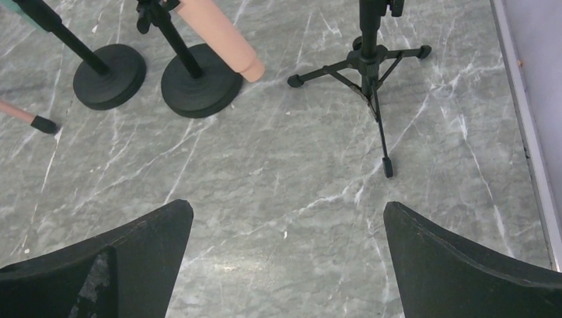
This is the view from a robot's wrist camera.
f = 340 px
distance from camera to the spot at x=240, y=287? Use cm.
35.9 centimeters
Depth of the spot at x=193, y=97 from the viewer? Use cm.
45.3 centimeters
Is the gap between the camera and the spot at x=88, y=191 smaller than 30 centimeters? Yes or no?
no
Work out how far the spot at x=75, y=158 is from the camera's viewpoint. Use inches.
18.7 inches
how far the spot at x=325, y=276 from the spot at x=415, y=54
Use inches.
11.3 inches
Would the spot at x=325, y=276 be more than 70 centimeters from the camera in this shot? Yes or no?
no
